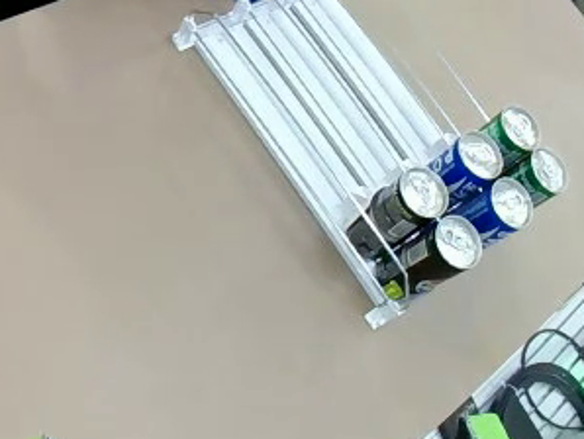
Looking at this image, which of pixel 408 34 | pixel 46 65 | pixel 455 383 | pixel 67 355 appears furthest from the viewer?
pixel 408 34

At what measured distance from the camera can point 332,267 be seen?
72.5cm

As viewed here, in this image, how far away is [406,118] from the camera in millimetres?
833

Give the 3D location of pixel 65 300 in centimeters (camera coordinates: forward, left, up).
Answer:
(60.3, 19.9, -7.2)

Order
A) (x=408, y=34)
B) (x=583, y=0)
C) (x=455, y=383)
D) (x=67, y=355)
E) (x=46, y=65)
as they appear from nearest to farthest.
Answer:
(x=67, y=355) < (x=46, y=65) < (x=455, y=383) < (x=408, y=34) < (x=583, y=0)

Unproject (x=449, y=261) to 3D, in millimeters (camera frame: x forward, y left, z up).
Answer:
(631, -143, -37)

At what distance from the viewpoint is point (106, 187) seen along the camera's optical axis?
2.161ft

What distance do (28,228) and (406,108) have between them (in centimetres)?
46.2

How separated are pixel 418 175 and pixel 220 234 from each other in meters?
0.198

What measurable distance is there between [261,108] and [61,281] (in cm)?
28.5

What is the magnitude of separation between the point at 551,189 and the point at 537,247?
0.182 m

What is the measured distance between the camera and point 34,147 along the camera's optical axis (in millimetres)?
641

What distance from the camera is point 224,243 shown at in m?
0.686

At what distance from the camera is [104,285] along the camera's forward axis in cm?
62.4

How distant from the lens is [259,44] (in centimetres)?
78.7

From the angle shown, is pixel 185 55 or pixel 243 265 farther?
pixel 185 55

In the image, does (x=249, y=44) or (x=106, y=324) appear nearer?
(x=106, y=324)

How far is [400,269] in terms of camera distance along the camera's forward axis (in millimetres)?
676

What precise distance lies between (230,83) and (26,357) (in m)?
0.357

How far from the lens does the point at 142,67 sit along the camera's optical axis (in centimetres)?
72.0

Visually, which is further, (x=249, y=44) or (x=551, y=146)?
(x=551, y=146)

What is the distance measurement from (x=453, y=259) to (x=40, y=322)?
37.2 cm

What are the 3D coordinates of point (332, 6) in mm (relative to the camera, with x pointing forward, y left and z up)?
(853, -53, 262)
